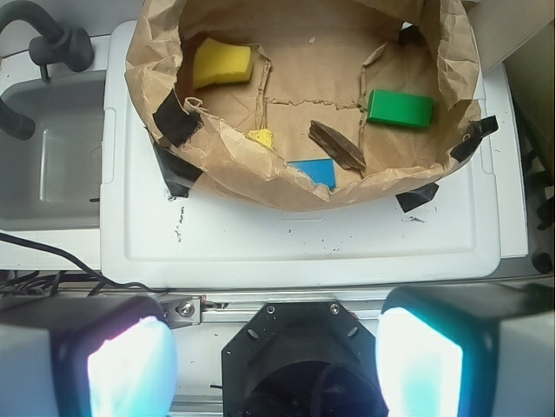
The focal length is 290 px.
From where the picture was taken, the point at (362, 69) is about 286 mm away.
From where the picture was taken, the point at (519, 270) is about 280 mm away.
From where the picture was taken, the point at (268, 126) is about 294 mm away.
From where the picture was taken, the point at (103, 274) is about 290 mm away.
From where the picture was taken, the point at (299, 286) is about 282 mm away.
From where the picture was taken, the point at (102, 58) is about 316 mm away.
